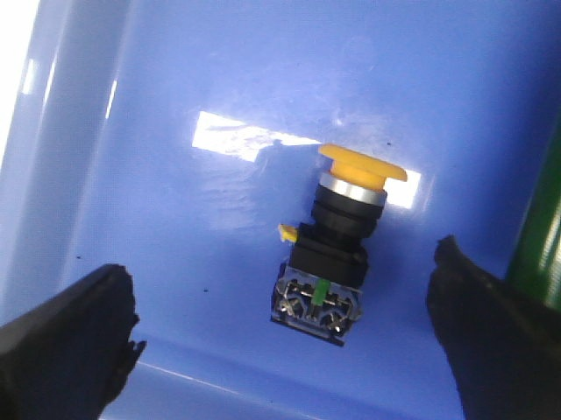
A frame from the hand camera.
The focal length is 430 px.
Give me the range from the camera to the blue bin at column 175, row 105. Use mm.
~205 millimetres.
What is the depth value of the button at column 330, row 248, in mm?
~174 millimetres.
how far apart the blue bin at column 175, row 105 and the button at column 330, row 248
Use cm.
~10.0 centimetres.
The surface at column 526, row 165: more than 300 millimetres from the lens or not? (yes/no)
No.
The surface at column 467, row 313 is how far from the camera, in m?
~0.091 metres.
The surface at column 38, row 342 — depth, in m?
~0.066 metres.
